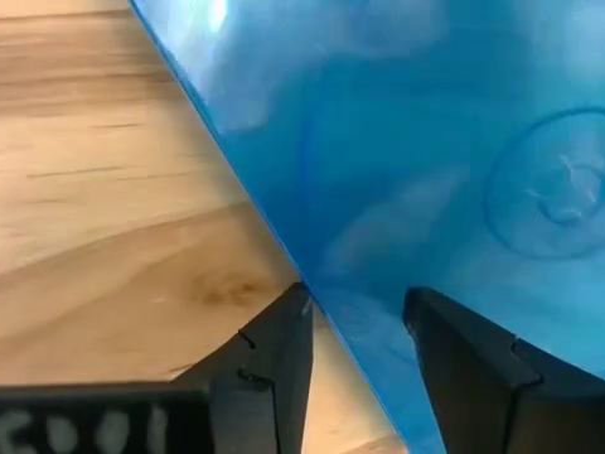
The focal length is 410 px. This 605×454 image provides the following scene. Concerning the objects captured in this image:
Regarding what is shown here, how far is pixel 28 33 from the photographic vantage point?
0.08m

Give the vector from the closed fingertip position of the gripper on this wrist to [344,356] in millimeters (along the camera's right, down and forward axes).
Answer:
(-6, 17, 7)

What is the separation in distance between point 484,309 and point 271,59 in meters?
0.09

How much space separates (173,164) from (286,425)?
2.32 inches

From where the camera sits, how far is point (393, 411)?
12.3cm

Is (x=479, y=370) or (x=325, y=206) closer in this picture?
(x=479, y=370)

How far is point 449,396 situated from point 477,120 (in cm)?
6.3

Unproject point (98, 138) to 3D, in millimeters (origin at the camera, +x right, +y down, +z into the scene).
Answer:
(-42, -19, 88)

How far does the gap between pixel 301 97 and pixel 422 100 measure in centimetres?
2.8

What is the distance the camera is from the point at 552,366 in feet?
0.20

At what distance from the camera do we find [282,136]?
95mm

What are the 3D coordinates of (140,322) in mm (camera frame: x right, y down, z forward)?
(-38, 23, 99)

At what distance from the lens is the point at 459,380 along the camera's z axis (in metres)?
0.08

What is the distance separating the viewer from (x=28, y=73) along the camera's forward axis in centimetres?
8.4

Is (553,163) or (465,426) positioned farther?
(553,163)

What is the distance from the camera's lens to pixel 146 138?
0.296 ft

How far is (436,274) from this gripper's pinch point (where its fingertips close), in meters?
0.02

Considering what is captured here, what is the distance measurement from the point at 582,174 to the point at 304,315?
81mm

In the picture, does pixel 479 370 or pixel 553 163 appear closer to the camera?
pixel 479 370

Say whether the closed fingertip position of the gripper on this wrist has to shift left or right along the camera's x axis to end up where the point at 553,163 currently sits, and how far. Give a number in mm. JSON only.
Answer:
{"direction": "right", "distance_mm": 46}

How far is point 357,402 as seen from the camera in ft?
0.40

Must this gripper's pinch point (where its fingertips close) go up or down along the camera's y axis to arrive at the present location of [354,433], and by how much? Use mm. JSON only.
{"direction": "down", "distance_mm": 44}

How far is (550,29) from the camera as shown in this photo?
0.292 ft

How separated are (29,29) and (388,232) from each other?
87mm

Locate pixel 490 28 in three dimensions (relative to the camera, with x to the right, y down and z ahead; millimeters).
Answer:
(42, -45, 89)
